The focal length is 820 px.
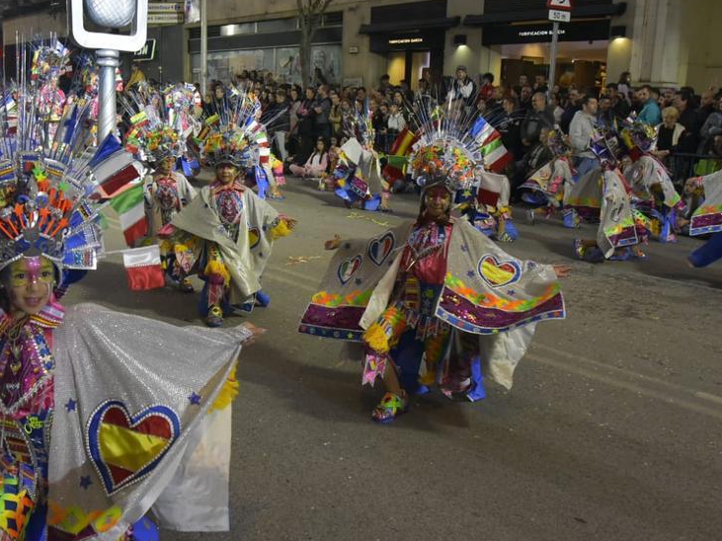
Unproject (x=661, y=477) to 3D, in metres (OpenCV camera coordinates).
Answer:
(1.52, 1.06, 4.36)

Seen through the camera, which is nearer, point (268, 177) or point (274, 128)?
point (268, 177)

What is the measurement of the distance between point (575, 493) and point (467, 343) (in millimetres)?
1189

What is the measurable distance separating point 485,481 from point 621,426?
1.18 meters

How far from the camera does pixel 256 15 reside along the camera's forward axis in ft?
89.9

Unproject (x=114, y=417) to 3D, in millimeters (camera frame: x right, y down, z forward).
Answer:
(-862, 513, 2787)

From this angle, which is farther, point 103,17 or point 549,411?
point 103,17

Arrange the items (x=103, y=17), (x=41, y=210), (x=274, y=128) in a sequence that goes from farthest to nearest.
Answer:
(x=274, y=128)
(x=103, y=17)
(x=41, y=210)

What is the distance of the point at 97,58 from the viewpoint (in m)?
7.21

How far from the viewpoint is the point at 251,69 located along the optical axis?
2713cm

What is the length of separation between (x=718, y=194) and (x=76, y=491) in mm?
7741

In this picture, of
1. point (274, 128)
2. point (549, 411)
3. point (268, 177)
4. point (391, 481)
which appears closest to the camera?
point (391, 481)

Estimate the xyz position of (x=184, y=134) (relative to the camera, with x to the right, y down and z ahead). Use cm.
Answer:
(-208, -160, 948)

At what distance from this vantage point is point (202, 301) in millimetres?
7217

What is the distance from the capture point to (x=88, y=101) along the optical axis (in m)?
2.89

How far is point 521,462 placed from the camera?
4.46m

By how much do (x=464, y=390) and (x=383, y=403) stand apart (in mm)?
526

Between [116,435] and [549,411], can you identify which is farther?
[549,411]

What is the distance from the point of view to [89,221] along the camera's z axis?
2.90m

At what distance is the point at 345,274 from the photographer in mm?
5219

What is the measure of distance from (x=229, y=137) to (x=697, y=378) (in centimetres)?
411

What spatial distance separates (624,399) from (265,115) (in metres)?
15.0

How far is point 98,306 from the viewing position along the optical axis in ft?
10.1
